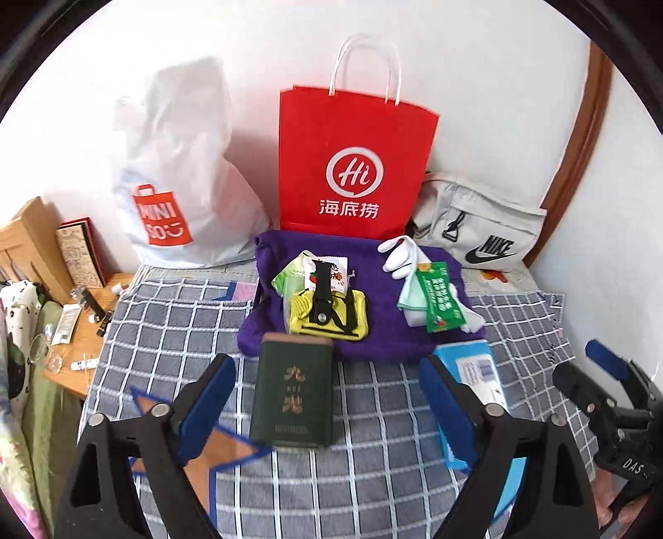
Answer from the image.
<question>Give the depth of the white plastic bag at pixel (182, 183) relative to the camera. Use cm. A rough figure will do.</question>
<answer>25</answer>
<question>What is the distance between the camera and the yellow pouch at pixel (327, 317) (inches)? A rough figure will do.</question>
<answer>13</answer>
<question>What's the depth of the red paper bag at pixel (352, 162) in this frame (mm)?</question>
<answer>337</answer>
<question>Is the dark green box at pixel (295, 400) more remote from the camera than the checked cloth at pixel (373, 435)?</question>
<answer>no</answer>
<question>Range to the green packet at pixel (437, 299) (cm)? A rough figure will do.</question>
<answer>35</answer>
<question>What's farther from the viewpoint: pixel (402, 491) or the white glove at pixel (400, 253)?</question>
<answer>white glove at pixel (400, 253)</answer>
